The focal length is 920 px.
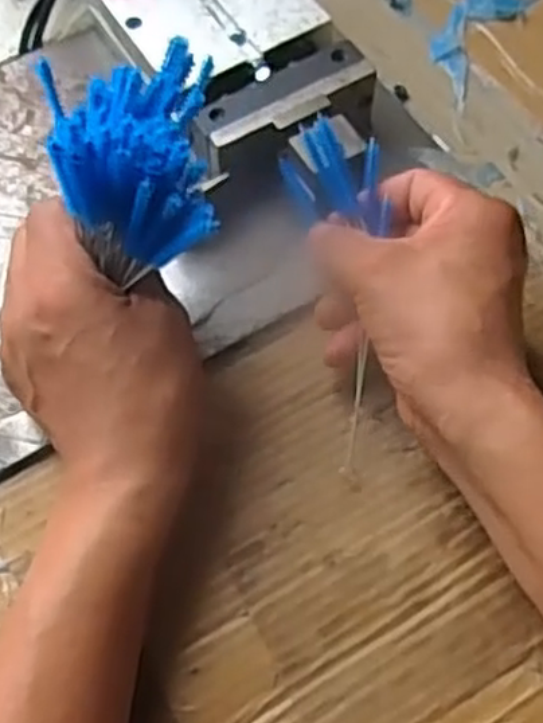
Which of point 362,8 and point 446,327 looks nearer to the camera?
point 446,327

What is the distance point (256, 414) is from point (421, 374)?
0.095 m

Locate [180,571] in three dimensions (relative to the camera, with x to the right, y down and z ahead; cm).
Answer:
(-3.9, 8.9, 39.2)

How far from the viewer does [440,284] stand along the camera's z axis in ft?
1.203

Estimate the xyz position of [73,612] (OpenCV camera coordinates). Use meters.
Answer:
(-0.073, 0.092, 0.337)

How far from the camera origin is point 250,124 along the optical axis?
1.479 feet

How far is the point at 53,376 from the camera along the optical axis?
0.367 metres

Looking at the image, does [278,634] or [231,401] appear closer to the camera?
[278,634]

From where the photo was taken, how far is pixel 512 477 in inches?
13.54

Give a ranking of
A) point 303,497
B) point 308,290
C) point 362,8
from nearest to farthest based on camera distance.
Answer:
1. point 303,497
2. point 308,290
3. point 362,8

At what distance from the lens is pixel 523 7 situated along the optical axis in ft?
1.791

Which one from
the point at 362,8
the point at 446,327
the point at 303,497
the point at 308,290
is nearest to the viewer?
the point at 446,327

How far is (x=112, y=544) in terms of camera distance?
347 millimetres

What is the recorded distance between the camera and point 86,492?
0.360 m

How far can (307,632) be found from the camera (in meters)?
0.387

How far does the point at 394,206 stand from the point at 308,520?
0.147 m

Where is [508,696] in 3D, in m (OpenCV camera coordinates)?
(0.094, 0.134, 0.377)

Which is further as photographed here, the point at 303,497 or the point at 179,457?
the point at 303,497

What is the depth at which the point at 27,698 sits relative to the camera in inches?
12.71

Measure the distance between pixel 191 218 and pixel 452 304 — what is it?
0.350 ft

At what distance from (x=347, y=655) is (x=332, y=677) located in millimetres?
11

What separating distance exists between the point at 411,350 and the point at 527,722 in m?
0.154

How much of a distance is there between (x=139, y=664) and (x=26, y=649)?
0.177ft
